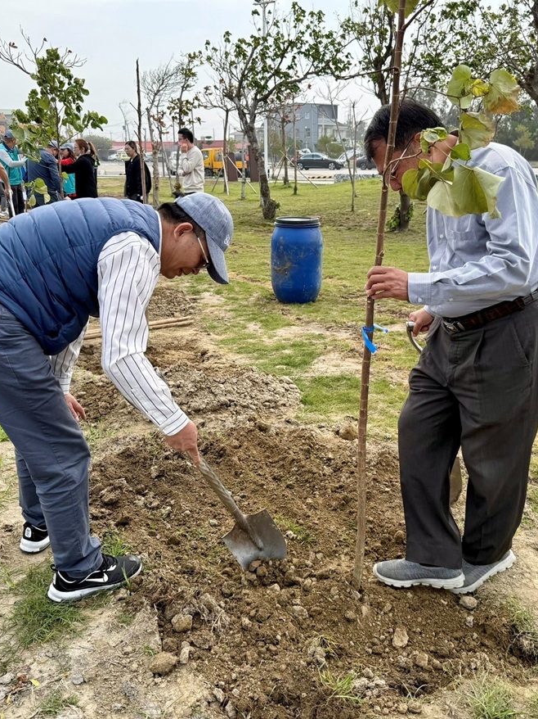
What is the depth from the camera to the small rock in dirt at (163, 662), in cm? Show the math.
Edges: (150, 663), (177, 663)
Actual span across the view ~ 9.1 cm
Apparent span = 177 - 150 = 27 px
Focal length ~ 620 px
Depth = focal length * actual span / apparent span = 620 * 9.1 / 27 = 209.0 cm
